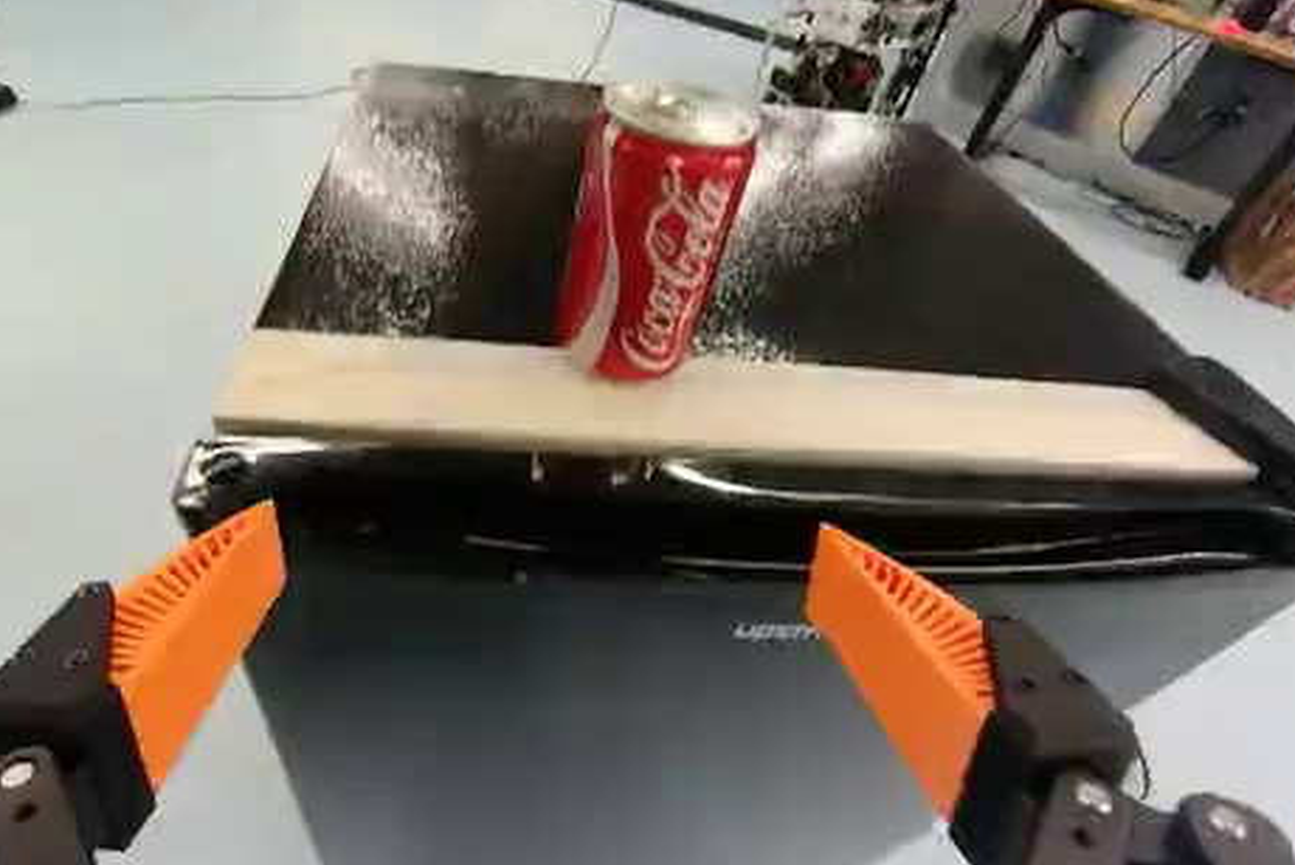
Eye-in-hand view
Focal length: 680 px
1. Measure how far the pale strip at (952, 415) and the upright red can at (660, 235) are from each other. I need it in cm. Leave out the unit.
16.1
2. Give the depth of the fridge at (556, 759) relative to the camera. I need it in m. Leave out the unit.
0.360
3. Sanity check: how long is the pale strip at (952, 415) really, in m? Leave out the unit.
0.427
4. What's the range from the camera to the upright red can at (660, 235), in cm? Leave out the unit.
23.4
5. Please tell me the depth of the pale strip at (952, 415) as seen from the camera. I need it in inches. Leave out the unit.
11.4
